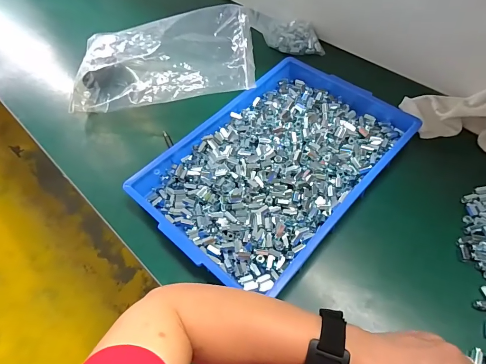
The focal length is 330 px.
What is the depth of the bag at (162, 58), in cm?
67.3
